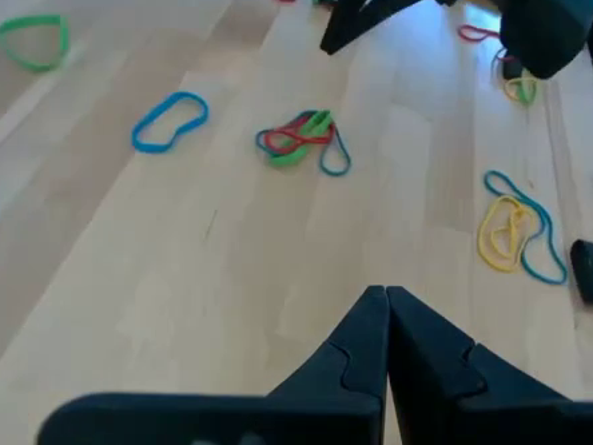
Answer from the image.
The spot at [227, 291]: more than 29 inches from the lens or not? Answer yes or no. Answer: no
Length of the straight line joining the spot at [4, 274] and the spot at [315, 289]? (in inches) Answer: 7.6 inches
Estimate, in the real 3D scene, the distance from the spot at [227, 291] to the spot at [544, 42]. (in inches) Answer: 9.1 inches
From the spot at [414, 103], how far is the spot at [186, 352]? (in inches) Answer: 12.9 inches
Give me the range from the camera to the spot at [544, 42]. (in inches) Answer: 7.6 inches
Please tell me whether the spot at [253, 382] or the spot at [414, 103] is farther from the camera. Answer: the spot at [414, 103]
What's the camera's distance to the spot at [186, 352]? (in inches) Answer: 10.5 inches
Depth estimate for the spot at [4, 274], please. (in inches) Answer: 10.7 inches
